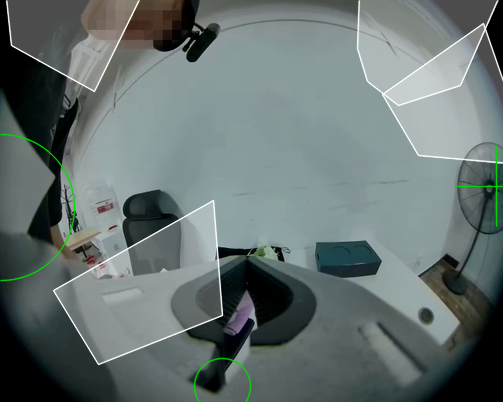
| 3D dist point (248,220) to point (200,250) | 380 mm |
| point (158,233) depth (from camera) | 584 mm |
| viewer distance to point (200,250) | 673 mm |
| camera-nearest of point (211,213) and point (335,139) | point (335,139) |
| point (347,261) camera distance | 319 mm |
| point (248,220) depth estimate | 570 mm |
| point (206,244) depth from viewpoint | 652 mm |
